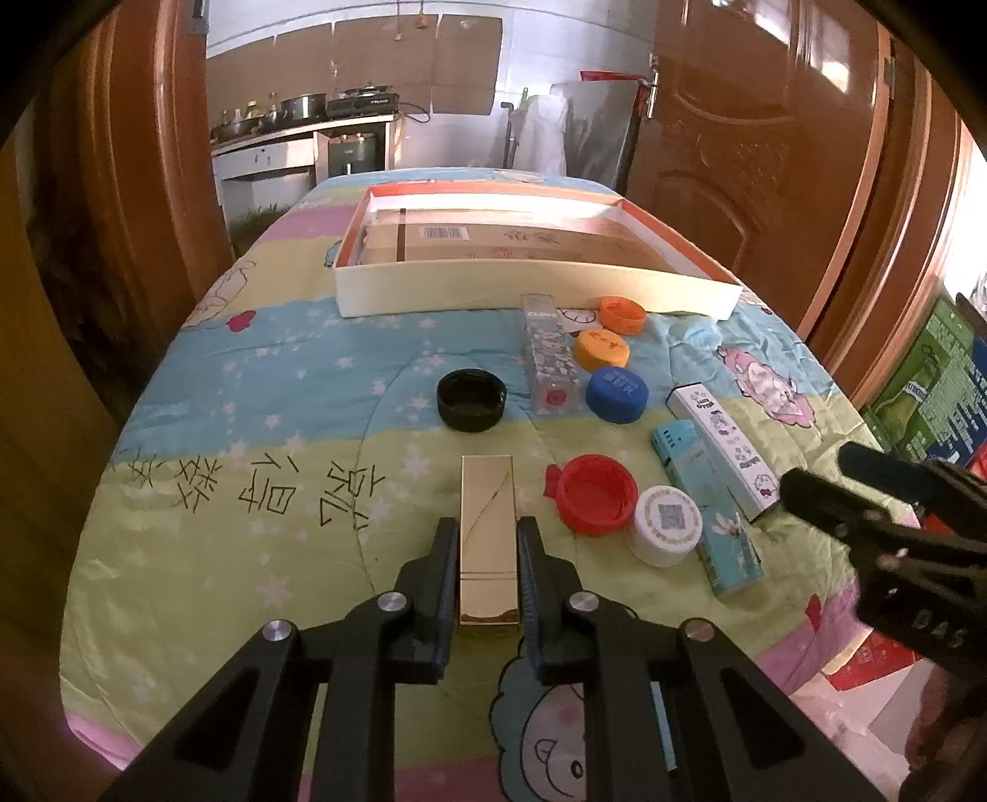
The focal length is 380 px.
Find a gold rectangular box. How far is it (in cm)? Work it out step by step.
Location: (488, 531)
Opposite edges: (460, 540), (516, 540)
Apparent size = 516 - 460 = 56 px
True size ≈ 1.7 cm
Distance from the camera = focal length × true size / apparent size = 380 × 1.7 / 56 = 11.5 cm
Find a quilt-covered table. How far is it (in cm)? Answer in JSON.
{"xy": [247, 395], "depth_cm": 15.9}
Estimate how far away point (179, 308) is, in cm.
20.6
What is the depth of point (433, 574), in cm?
9.1
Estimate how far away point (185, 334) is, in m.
0.19
